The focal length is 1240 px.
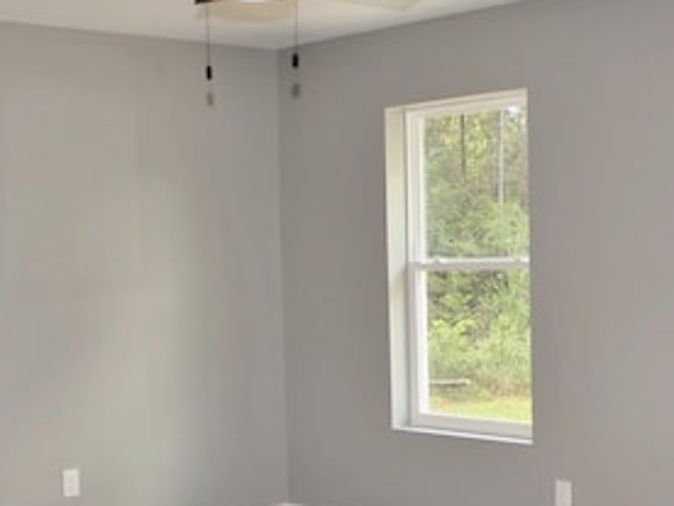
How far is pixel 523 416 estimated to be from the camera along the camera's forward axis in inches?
212

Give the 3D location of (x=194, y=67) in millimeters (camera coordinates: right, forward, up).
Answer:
(-682, 6117, 892)

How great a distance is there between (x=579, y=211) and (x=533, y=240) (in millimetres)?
275

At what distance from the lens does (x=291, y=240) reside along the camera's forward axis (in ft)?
20.8

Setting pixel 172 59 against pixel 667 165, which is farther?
pixel 172 59

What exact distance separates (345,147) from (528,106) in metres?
1.15

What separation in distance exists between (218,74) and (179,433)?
1.77 m

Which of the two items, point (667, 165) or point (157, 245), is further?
point (157, 245)

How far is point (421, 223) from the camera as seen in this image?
5.88m

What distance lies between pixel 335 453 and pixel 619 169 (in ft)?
7.05

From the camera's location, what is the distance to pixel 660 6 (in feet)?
15.3

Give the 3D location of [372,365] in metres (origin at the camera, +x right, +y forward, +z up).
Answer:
(0.17, 5.91, -0.54)

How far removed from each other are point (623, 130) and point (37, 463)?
9.66 ft

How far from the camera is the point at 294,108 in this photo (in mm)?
6294

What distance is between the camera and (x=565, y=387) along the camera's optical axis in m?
5.05

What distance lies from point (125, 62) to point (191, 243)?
2.96ft

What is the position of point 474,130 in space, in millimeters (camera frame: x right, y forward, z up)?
(625, 5586, 550)

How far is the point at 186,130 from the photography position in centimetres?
610

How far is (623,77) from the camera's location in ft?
15.8

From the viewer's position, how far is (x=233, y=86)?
6255 mm

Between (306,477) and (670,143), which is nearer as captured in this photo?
(670,143)
